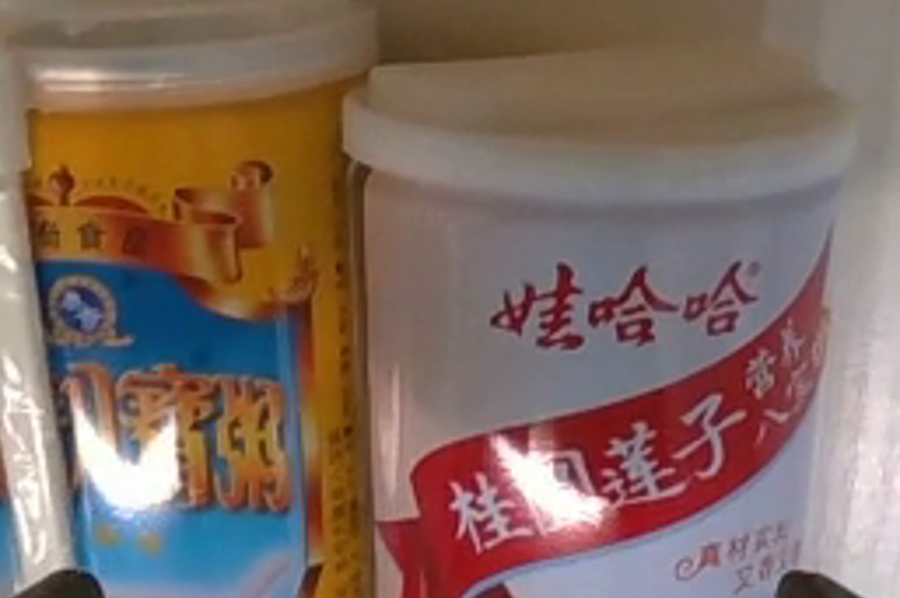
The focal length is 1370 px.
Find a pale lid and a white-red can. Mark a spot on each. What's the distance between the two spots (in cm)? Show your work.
Pale lid: pixel (656, 124), depth ~ 15.7 cm
White-red can: pixel (593, 229), depth ~ 15.4 cm
Gap across the image ~ 1.5 cm
Depth gap = 15.7 - 15.4 = 0.3 cm
Distance = sqrt(gap across the image**2 + depth gap**2) = sqrt(1.5**2 + 0.3**2) = 1.5 cm
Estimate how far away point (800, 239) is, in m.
0.162
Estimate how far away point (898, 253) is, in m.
0.206
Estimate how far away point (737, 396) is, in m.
0.165
